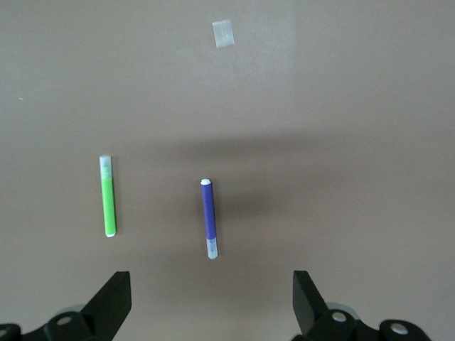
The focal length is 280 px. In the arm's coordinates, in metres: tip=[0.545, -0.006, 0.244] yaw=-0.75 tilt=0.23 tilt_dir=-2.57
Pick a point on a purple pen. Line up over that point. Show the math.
Purple pen: at (207, 218)
Spot straight below the gripper: (232, 162)
Gap right in the image ≈ -0.039 m
Gap up in the image ≈ -0.086 m
Image right, in the arm's axes = (cos(yaw), sin(yaw)) = (cos(-0.75), sin(-0.75)) = (0.732, -0.682)
Image up, in the arm's axes = (-sin(yaw), cos(yaw)) = (0.682, 0.732)
Move = gap right × image right + gap up × image up = -0.039 × (0.732, -0.682) + (-0.086) × (0.682, 0.732) = (-0.087, -0.036) m
Goal = tip + move = (0.545, -0.006) + (-0.087, -0.036) = (0.458, -0.042) m
Distance to move = √((-0.087)² + (-0.036)²) = 0.094 m
Lined up to begin with (within 0.02 m)? 0.094 ≥ 0.02, so no
